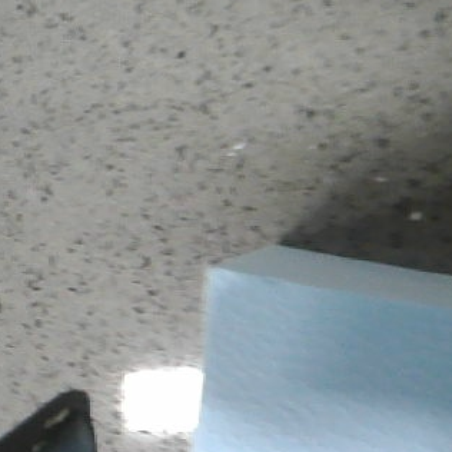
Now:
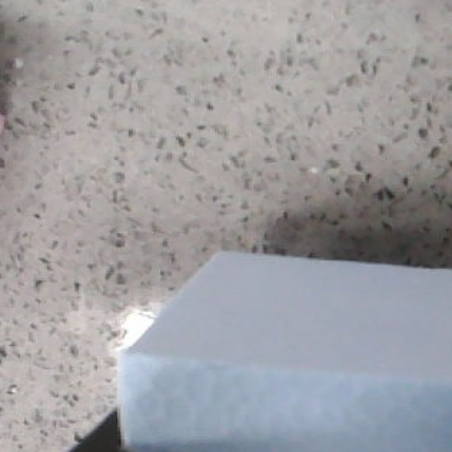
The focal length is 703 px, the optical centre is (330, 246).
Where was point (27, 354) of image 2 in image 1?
out of view
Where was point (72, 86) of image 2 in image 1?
out of view
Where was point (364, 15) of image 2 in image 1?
out of view
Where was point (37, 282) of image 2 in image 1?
out of view
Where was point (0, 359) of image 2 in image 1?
out of view
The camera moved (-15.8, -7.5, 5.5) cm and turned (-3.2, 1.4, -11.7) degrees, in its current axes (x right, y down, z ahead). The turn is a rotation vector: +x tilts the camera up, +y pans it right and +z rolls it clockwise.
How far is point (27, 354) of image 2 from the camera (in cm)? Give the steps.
In image 1: out of view, so can't triangulate
Estimated depth ≈ 18.4 cm
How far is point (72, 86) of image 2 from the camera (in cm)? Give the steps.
In image 1: out of view, so can't triangulate
Estimated depth ≈ 17.6 cm
